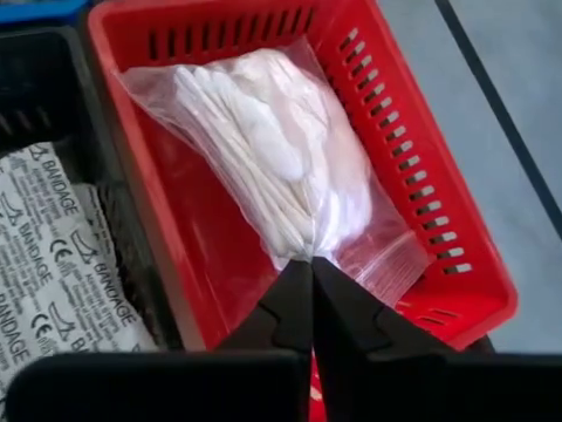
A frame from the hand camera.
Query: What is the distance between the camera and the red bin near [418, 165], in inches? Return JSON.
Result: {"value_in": 6.4}
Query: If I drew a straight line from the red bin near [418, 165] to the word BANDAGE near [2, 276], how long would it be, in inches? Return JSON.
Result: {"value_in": 6.3}
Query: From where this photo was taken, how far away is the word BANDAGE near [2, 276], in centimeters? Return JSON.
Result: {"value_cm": 12.2}
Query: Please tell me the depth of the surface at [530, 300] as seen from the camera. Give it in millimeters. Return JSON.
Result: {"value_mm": 1259}
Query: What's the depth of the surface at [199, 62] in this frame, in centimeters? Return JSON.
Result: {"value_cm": 15.8}
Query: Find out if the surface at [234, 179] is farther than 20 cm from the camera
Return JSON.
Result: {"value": false}
